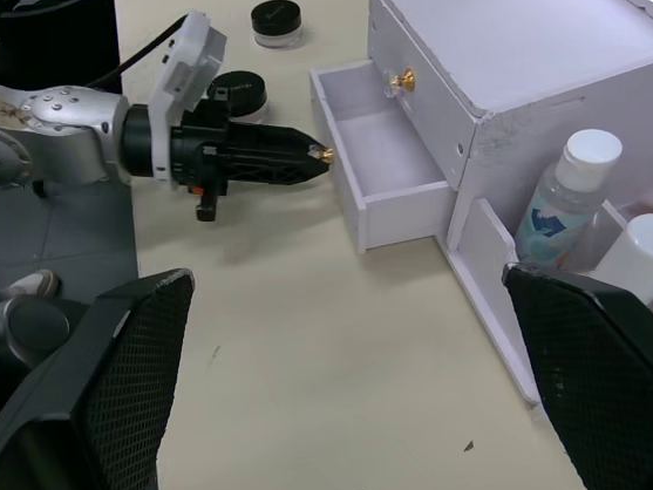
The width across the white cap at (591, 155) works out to 2.0 cm.
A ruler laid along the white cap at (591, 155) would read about 2.8 cm.
